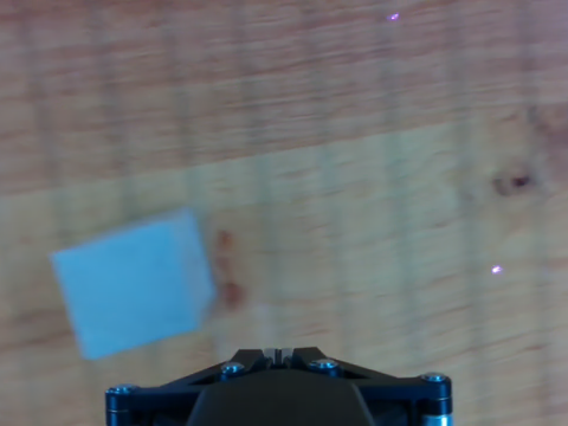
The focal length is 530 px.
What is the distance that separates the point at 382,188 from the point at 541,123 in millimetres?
98

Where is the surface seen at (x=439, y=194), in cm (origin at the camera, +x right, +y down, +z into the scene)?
(9.3, -1.1, 31.9)

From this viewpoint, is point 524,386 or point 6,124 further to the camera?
point 524,386

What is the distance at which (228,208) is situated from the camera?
319 millimetres

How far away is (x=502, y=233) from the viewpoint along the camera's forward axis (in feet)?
1.056

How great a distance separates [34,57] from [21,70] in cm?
1.1

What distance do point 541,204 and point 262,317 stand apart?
0.181 meters

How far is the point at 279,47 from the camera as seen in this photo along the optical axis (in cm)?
30.7

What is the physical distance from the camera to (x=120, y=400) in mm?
120

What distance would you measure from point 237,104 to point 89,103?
0.085 meters

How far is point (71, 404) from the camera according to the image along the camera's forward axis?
33.3 centimetres

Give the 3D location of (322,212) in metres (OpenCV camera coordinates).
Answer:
(0.023, 0.000, 0.320)

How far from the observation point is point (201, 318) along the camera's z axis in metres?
0.327

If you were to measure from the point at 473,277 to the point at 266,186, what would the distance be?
13.7 centimetres

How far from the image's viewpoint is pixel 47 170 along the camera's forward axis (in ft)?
1.034

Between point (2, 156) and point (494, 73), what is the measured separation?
0.289 m

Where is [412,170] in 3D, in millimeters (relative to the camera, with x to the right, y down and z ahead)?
(76, -25, 317)

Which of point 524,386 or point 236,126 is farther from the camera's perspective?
point 524,386

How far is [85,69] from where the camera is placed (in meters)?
0.308

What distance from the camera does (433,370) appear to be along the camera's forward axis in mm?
332
